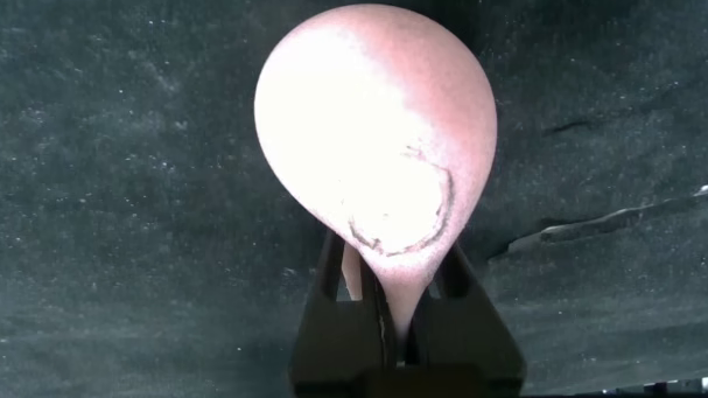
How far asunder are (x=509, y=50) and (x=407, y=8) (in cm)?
3.4

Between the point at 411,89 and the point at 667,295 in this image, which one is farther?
the point at 667,295

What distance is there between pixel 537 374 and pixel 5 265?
0.316m

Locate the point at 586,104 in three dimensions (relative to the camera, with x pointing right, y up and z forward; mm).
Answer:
(77, 31, 125)

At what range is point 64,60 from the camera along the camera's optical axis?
102mm

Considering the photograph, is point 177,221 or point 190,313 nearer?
point 177,221

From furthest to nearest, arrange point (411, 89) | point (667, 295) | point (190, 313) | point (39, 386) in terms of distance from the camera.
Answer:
1. point (39, 386)
2. point (667, 295)
3. point (190, 313)
4. point (411, 89)

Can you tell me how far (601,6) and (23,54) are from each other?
0.160 m

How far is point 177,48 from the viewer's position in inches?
4.03

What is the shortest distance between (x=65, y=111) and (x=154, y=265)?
0.240ft

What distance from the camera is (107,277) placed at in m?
0.162

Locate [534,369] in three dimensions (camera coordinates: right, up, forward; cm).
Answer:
(12.6, -11.9, 26.5)

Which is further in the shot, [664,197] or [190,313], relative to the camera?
[190,313]

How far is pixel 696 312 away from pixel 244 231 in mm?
261

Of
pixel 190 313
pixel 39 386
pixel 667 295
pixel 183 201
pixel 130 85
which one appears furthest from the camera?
pixel 39 386

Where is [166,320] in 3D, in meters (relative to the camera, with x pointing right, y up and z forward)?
(-0.095, -0.061, 0.188)

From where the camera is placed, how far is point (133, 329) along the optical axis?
192mm

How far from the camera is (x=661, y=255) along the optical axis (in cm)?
18.3

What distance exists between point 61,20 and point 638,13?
157 mm

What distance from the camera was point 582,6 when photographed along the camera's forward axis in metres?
0.104

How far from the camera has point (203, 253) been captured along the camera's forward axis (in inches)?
6.16

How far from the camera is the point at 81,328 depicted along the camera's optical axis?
188mm

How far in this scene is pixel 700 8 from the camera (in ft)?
0.352
